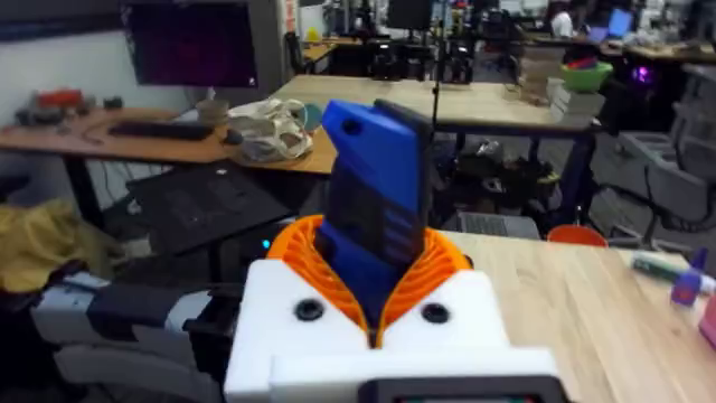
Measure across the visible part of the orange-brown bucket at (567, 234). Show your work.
Physical size ≈ 14.3 cm
Edges: (550, 231), (603, 237)
Apparent size = sqrt((603 - 550)^2 + (237 - 231)^2) = 53 px
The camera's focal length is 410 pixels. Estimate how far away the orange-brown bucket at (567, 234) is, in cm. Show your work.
Distance = focal length * physical size / apparent size = 410 * 14.3 / 53 = 110.6 cm
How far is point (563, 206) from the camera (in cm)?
203.2
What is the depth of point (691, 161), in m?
1.872
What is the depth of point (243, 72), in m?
1.686
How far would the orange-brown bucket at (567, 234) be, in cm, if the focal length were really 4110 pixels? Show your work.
Distance = focal length * physical size / apparent size = 4110 * 14.3 / 53 = 1108.9 cm
